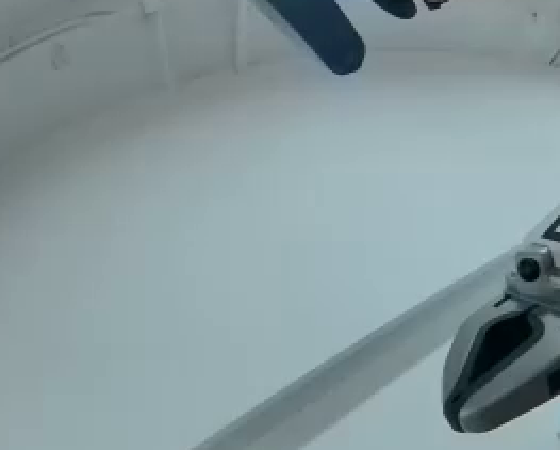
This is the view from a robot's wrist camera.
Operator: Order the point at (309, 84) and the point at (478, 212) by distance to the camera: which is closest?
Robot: the point at (478, 212)
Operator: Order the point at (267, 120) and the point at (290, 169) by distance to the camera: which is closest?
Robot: the point at (290, 169)
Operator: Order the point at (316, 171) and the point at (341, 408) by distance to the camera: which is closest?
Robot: the point at (341, 408)
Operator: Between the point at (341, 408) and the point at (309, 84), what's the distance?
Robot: 1.55 meters
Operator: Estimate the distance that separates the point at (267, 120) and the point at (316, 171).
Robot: 0.39 meters
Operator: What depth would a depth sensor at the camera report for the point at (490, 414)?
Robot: 0.13 meters
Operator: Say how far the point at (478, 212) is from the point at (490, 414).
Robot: 1.29 meters
